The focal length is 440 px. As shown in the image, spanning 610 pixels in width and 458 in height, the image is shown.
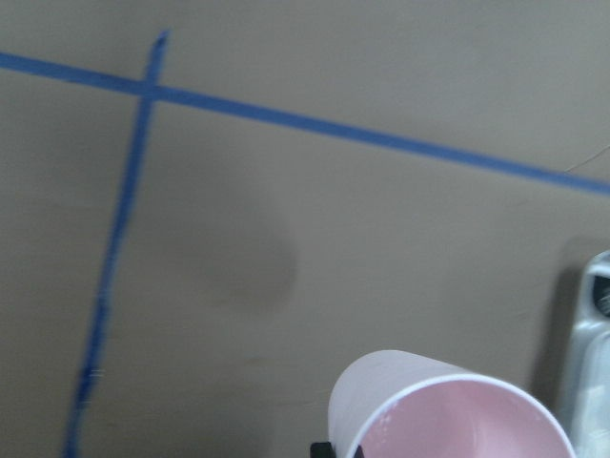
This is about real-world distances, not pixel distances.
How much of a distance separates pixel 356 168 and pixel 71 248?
0.652ft

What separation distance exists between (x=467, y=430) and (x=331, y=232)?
153mm

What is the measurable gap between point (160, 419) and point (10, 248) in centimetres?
14.6

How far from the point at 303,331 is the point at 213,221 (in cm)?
9.9

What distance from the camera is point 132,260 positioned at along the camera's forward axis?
11.47 inches

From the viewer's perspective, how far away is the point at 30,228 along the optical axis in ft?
0.919

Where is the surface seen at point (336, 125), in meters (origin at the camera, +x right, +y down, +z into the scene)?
(0.022, -0.076, 0.316)

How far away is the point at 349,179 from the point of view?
318mm

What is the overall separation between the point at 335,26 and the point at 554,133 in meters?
0.190

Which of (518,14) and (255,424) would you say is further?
(518,14)

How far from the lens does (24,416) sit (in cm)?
27.9

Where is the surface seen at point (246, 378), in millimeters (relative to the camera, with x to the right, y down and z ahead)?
(-41, 101, 304)

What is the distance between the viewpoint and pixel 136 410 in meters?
0.291

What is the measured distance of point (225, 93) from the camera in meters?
0.302

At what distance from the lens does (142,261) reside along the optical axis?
0.960ft

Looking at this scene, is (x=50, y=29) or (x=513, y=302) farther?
(x=513, y=302)

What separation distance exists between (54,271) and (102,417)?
99 millimetres

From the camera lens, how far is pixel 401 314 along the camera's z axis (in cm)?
32.5

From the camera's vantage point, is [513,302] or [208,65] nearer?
[208,65]

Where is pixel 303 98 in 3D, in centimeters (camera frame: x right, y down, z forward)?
(-0.1, -9.3, 31.1)

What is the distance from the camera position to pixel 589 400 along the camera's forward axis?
0.321 metres
